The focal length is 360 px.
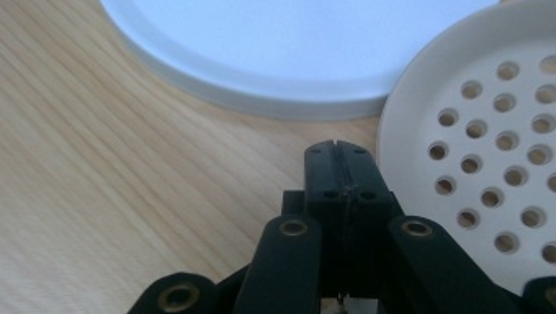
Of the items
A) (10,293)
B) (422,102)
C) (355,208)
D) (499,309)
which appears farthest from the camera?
(422,102)

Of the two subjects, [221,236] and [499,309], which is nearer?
[499,309]

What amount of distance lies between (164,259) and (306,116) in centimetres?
7.5

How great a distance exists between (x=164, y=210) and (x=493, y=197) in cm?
12.2

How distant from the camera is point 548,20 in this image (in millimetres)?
123

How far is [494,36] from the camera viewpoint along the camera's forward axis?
13.1 cm

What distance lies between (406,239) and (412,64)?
9.2cm

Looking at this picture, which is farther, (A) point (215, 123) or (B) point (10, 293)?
(A) point (215, 123)

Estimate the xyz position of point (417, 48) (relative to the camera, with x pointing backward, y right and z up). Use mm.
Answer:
(-155, 63, 49)

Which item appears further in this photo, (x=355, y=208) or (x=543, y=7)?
(x=543, y=7)

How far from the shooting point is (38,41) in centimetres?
16.3

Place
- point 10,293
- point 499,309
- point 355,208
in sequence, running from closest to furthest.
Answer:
point 499,309, point 355,208, point 10,293

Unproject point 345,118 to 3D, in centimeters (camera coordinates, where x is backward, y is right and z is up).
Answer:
(-14.7, 2.8, 1.6)

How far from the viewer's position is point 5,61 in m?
0.157

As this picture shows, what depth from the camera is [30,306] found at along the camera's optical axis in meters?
0.110

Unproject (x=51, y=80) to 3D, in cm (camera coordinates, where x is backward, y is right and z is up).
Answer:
(-15.3, -9.4, 3.2)

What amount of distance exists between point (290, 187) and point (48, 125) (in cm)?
9.7

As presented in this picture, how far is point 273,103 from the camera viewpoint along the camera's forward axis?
14.2cm

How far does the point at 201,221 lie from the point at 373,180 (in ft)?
0.217

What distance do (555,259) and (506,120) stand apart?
0.174 ft

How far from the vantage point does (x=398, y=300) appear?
68mm

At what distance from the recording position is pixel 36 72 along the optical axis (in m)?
0.154

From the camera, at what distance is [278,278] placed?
0.193 feet
